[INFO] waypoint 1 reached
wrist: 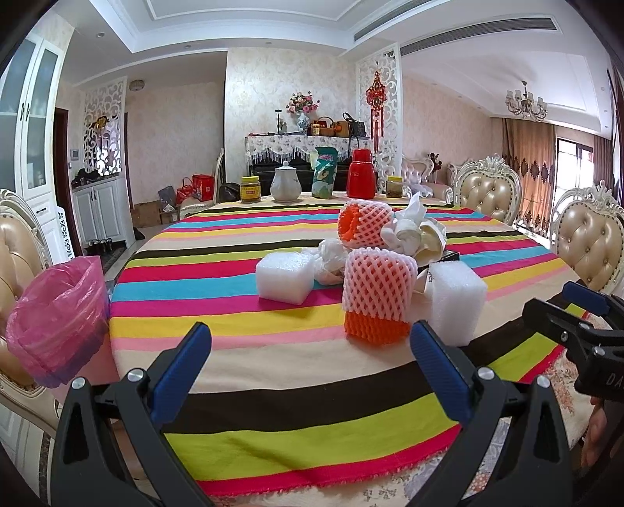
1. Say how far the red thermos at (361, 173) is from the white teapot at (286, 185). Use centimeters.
~35.6 cm
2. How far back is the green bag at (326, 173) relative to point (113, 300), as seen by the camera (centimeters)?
~71.5 cm
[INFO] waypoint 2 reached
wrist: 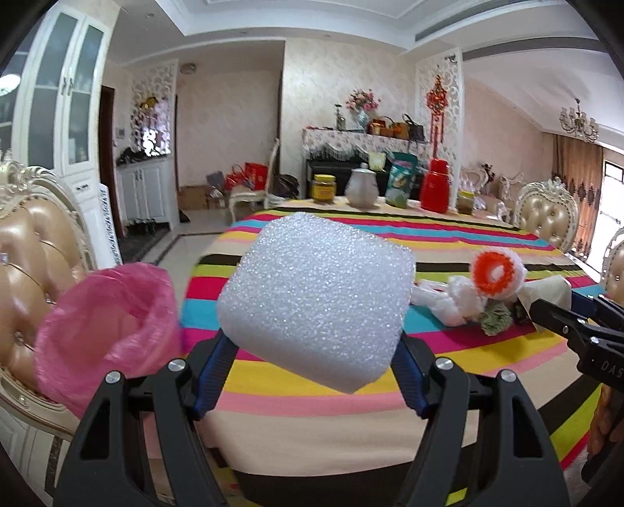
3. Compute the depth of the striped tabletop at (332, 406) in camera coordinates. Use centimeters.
~19.1 cm
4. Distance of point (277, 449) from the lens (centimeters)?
~14.7 cm
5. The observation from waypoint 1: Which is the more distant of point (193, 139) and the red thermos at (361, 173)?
Point (193, 139)
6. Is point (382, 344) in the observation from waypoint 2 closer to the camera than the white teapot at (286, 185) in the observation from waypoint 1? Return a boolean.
True
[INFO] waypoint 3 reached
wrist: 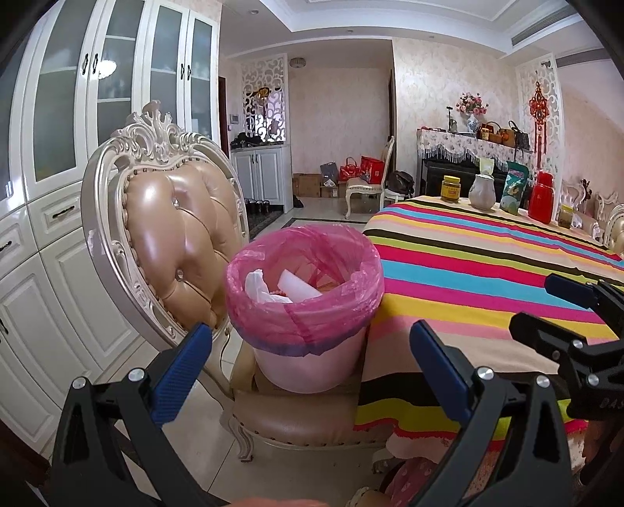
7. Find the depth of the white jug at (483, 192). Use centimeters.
~77.8 cm
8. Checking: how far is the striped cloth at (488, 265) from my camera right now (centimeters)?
~41.2 cm
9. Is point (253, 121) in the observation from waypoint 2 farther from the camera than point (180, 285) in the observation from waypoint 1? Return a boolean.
True
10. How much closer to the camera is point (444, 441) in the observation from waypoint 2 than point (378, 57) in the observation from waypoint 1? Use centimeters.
212.7 cm
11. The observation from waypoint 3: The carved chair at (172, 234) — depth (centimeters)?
~35.9 cm
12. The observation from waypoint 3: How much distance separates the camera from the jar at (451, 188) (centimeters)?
~87.8 cm
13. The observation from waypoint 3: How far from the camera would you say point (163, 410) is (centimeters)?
~6.0 cm
